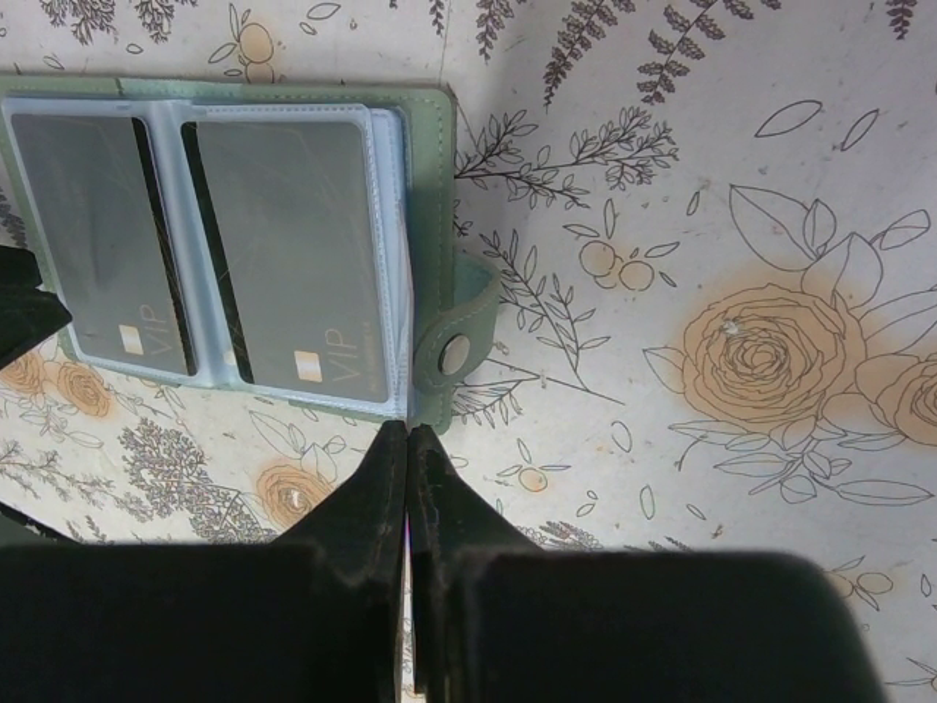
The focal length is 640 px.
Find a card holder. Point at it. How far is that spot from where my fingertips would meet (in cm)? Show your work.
Where the fingertips would meet: at (409, 436), depth ≈ 14.9 cm
Card holder: at (254, 248), depth ≈ 18.4 cm
Forward = object depth − fingertip depth = 18.4 − 14.9 = 3.5 cm
Right of the fingertips ≈ -4.5 cm
Down from the fingertips ≈ -5.0 cm
Distance = √(forward² + right² + down²) = √(3.5² + (-4.5)² + (-5.0)²) = 7.6 cm
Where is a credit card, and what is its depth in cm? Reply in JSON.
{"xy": [280, 172], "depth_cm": 16.8}
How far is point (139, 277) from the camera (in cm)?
20.7
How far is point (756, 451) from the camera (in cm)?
17.0
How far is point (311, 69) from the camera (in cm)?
16.3
